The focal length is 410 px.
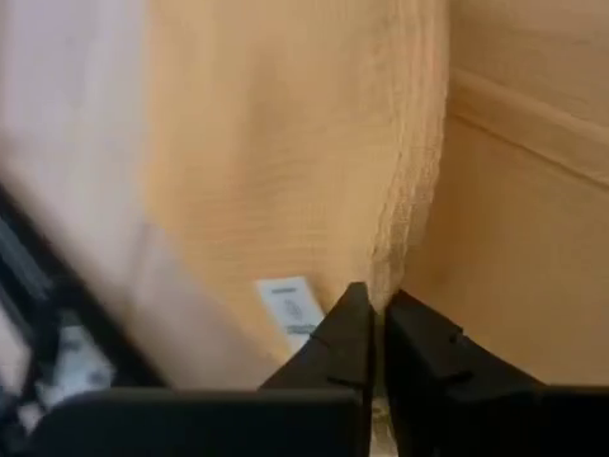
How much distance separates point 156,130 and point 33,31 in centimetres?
17.5

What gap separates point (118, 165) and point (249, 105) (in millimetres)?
119

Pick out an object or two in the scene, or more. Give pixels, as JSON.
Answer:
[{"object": "small white label", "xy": [289, 309]}]

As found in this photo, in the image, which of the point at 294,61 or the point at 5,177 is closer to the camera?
the point at 294,61

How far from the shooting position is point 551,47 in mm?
109

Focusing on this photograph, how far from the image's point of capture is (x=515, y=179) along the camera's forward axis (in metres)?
0.118

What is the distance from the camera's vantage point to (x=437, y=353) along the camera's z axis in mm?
65

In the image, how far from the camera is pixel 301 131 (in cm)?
16.0

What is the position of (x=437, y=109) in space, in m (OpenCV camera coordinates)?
(0.040, -0.036, 0.123)

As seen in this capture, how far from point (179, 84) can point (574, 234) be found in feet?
0.600

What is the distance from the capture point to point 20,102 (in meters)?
0.337

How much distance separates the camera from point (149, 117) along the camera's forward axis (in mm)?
227

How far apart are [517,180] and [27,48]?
36.1 cm

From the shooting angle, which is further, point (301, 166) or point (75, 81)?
point (75, 81)

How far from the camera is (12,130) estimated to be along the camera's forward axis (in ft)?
1.156

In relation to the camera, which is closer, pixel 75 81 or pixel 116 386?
pixel 116 386

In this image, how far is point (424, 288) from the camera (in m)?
0.138

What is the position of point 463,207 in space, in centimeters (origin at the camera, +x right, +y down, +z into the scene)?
(5.1, -0.7, 12.8)
